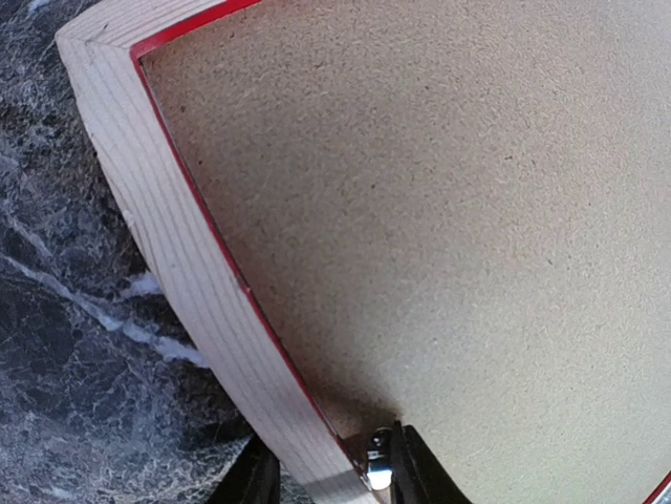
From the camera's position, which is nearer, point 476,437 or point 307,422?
point 307,422

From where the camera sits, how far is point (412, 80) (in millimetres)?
85

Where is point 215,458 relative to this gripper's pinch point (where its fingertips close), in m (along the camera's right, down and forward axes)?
(-0.038, 0.011, 0.006)

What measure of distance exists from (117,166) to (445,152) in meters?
0.078

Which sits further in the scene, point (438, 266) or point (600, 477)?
point (600, 477)

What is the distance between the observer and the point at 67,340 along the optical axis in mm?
84

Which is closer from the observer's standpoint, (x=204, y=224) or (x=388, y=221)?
(x=204, y=224)

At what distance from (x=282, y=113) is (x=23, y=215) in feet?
0.256

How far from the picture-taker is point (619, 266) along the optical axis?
0.349ft

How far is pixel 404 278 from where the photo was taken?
0.299 feet

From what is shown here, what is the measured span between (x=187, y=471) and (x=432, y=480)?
0.081 m

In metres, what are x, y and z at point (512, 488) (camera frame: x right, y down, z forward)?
(0.080, 0.102, 0.118)

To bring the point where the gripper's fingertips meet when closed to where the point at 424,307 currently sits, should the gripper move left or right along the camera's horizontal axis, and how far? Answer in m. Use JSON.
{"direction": "right", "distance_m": 0.024}

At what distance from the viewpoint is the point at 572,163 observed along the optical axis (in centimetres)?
9.5

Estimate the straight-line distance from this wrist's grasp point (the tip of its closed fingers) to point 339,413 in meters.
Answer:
0.009

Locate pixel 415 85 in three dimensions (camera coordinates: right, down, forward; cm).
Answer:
(2.3, -4.4, 8.6)

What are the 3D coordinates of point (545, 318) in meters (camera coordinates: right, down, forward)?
(0.073, 0.022, 0.103)

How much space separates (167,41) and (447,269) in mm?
91

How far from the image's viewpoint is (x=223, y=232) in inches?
3.29

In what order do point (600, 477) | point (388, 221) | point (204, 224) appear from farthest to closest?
point (600, 477)
point (388, 221)
point (204, 224)

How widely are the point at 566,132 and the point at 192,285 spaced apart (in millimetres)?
116

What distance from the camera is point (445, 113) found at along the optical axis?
87mm

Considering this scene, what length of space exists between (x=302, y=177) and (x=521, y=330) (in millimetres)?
82

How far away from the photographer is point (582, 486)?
5.21 inches

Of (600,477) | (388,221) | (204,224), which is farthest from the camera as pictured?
(600,477)

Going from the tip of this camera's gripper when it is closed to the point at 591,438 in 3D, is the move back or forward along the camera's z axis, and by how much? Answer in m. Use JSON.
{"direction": "forward", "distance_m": 0.031}

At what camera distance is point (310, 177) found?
85 millimetres
